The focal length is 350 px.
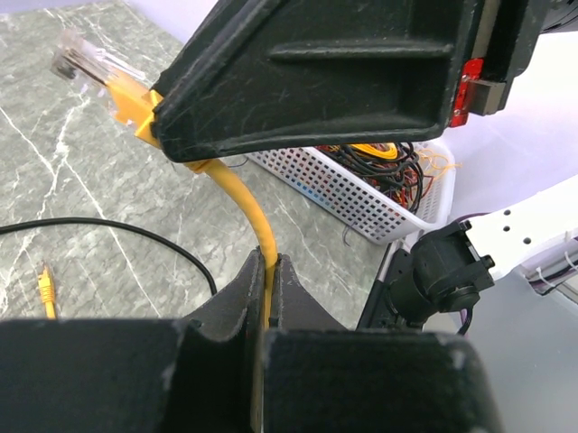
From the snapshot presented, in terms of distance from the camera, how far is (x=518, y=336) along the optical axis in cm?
57.3

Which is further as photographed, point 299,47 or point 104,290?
point 104,290

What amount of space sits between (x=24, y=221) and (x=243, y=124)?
0.379 meters

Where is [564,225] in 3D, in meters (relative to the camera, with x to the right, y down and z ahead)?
(0.271, 0.007, 0.342)

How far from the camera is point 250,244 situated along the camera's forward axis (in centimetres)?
46.1

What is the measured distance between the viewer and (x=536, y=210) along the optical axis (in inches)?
14.09

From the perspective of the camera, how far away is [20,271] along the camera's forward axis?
333mm

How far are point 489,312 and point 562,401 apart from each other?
15.2 centimetres

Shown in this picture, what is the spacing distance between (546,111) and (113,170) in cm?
63.9

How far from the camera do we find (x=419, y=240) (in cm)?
42.0

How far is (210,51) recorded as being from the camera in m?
0.082

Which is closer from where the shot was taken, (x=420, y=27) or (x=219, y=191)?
(x=420, y=27)

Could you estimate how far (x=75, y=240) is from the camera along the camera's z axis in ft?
1.222

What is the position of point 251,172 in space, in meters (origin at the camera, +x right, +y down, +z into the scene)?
(-0.056, -0.071, 0.546)

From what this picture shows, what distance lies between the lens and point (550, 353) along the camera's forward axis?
58.1 centimetres

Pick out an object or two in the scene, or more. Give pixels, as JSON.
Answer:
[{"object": "thin orange-yellow cable", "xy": [244, 203]}]

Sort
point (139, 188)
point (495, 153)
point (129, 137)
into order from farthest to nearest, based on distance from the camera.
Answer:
point (495, 153) > point (129, 137) > point (139, 188)

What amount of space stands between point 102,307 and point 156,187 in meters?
0.173
